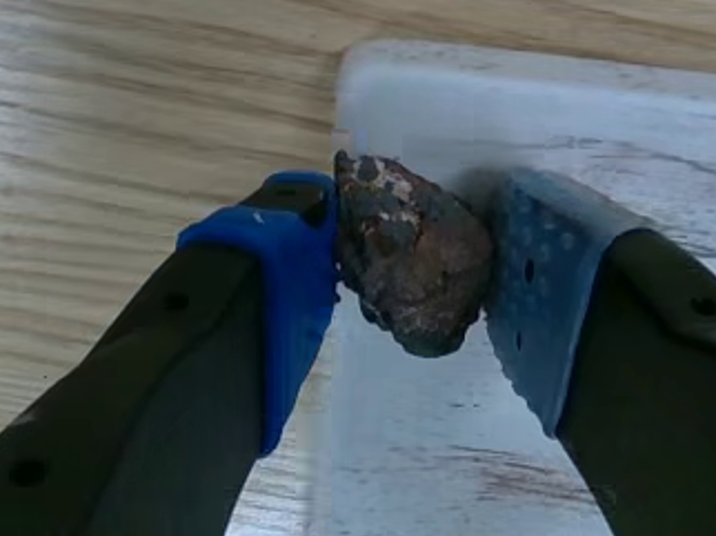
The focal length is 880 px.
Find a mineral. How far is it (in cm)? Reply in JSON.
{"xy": [403, 245], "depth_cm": 12.8}
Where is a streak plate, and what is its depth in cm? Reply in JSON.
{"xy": [645, 145], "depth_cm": 11.0}
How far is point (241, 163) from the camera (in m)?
0.133
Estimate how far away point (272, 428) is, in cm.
12.3
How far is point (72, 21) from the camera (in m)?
0.125
